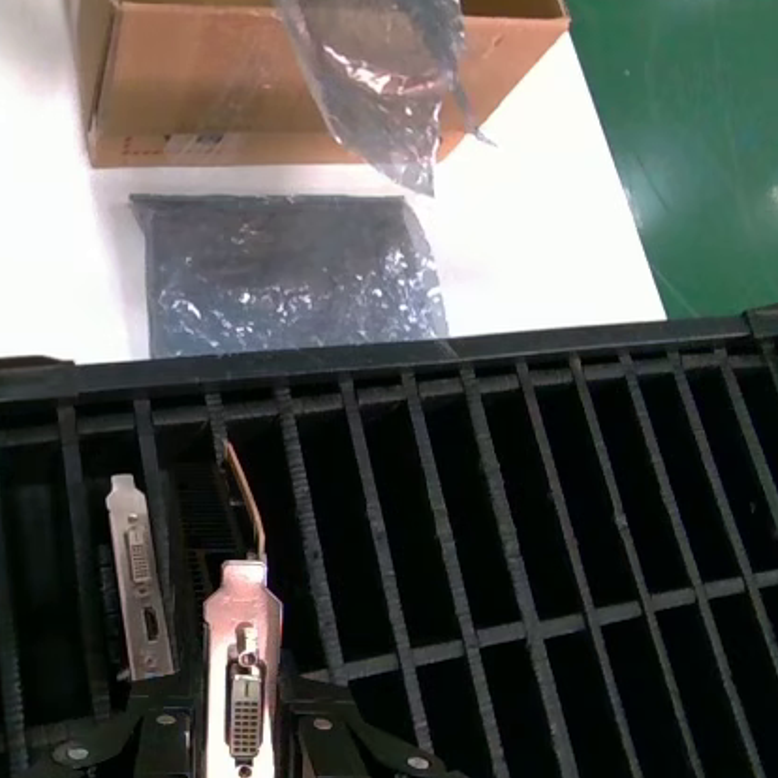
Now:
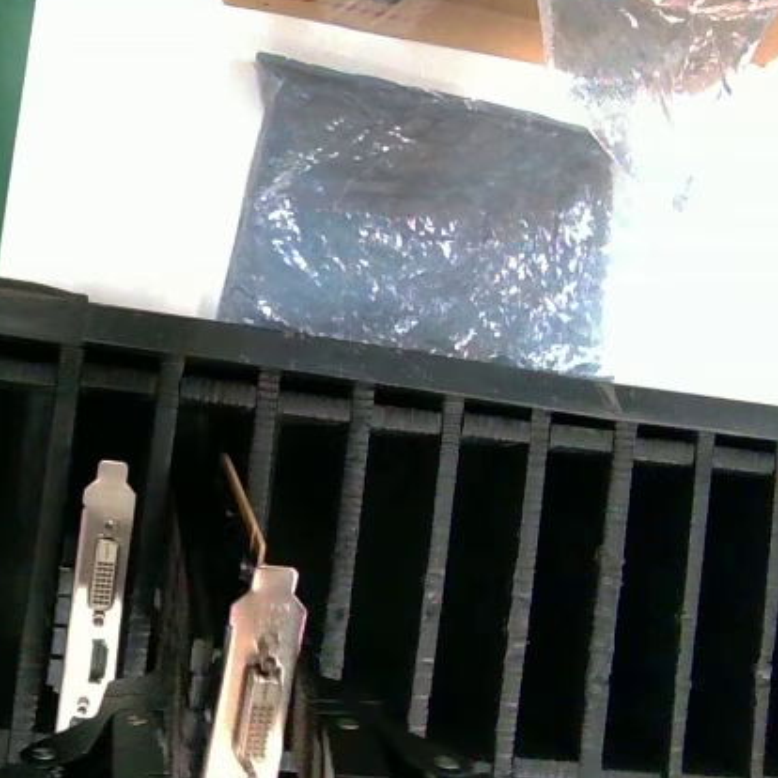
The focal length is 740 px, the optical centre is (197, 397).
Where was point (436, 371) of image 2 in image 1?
[327, 356]
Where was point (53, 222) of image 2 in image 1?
[5, 350]
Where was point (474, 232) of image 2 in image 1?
[323, 284]
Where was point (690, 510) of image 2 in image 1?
[530, 418]
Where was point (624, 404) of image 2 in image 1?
[458, 352]
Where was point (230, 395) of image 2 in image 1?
[189, 415]
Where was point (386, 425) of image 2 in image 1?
[304, 410]
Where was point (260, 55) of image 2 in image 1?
[131, 196]
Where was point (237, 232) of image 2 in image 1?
[150, 326]
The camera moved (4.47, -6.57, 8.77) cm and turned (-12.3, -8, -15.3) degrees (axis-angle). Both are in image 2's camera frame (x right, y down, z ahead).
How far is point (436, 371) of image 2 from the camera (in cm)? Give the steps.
Same point in image 1: (327, 356)
Lens distortion: small
Corrected for the turn = (327, 356) rotated by (12.3, 8, 15.3) degrees = (471, 243)
Disparity in y = 243 - 371 = -128 px
Pixels from centre = 243 - 397 = -154 px
Depth = (focal length * move down - pixels from centre * move ahead) / disparity = (740 * (-6.57) - (-154) * 8.77) / (-128) = (-4861.8 - (-1350.58)) / (-128) = -3511.22 / (-128) = 27.4 cm
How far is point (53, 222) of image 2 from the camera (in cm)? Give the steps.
Same point in image 1: (5, 350)
Lens distortion: small
Corrected for the turn = (5, 350) rotated by (12.3, 8, 15.3) degrees = (146, 154)
Disparity in x = 146 - 53 = 93 px
Pixels from centre = 146 - 197 = -51 px
Depth = (focal length * move right - pixels from centre * move ahead) / disparity = (740 * 4.47 - (-51) * 8.77) / 93 = (3307.8 - (-447.27)) / 93 = 3755.07 / 93 = 40.4 cm
